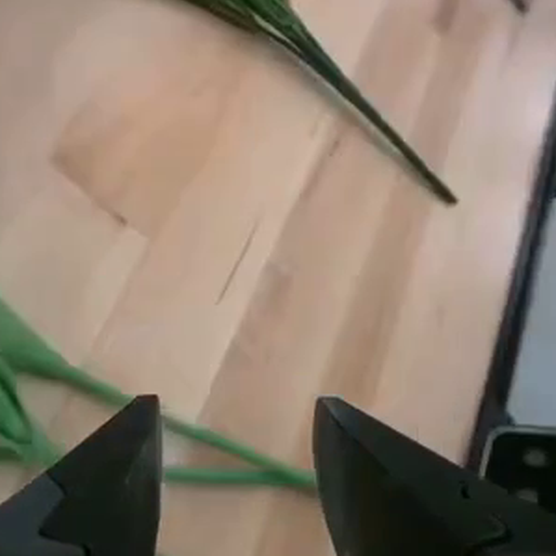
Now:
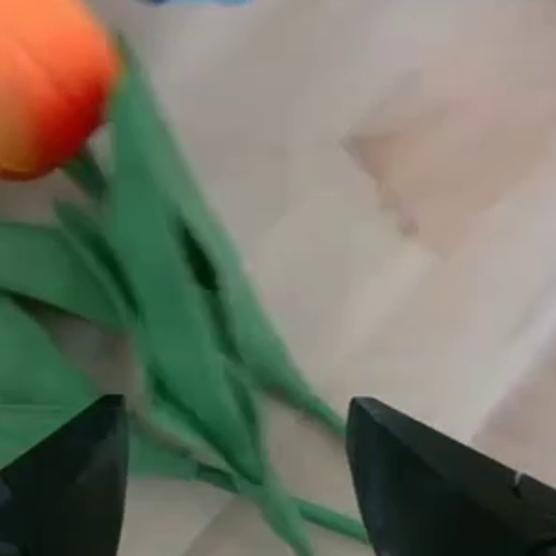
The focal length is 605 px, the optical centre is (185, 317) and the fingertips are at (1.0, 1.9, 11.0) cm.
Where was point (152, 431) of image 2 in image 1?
out of view
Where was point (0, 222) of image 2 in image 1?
out of view
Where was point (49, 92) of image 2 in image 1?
out of view
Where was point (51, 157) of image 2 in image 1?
out of view
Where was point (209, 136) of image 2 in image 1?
out of view
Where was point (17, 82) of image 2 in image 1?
out of view
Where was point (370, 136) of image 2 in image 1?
[70, 151]
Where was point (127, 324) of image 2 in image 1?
out of view
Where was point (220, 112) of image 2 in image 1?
out of view
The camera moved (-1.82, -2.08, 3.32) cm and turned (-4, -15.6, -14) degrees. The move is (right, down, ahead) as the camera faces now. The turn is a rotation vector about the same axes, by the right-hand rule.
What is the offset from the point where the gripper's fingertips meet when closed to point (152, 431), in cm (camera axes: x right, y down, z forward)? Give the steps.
Match in image 1: out of view, so can't triangulate
Depth ≈ 14.2 cm
Right of the camera = (x − centre x) × depth / focal length = (152 − 185) × 14.2 / 605 = -0.8 cm
Down from the camera = (y − centre y) × depth / focal length = (431 − 317) × 14.2 / 605 = 2.7 cm
From the fingertips = (right, down, depth) − fingertips = (-0.8, 2.7, 14.2) − (1.0, 1.9, 11.0) = (-1.8, 0.8, 3.2) cm
Would the fingertips close on that exact spot? no
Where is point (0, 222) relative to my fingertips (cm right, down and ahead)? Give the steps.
Match in image 1: out of view, so can't triangulate
Depth ≈ 12.0 cm
Right of the camera = (x − centre x) × depth / focal length = (0 − 185) × 12.0 / 605 = -3.7 cm
Down from the camera = (y − centre y) × depth / focal length = (222 − 317) × 12.0 / 605 = -1.9 cm
From the fingertips = (right, down, depth) − fingertips = (-3.7, -1.9, 12.0) − (1.0, 1.9, 11.0) = (-4.7, -3.8, 1.0) cm
Would the fingertips close on that exact spot? no
